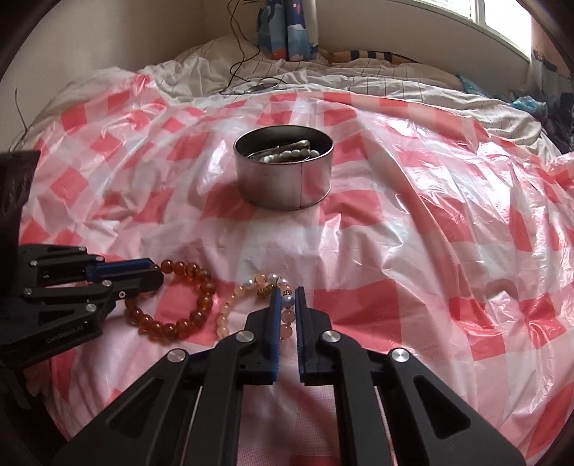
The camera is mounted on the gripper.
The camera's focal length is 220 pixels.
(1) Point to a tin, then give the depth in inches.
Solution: column 283, row 179, 7.0 in
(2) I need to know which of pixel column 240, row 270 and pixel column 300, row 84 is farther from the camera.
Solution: Comparing pixel column 300, row 84 and pixel column 240, row 270, the more distant object is pixel column 300, row 84.
